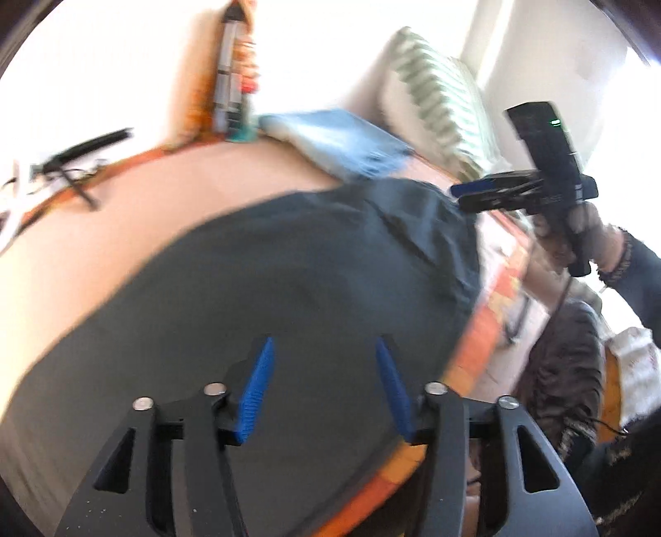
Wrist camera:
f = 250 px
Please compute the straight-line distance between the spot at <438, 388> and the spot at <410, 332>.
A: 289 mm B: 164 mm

B

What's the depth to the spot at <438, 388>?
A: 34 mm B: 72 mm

B

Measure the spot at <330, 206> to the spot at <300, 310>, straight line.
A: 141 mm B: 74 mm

A

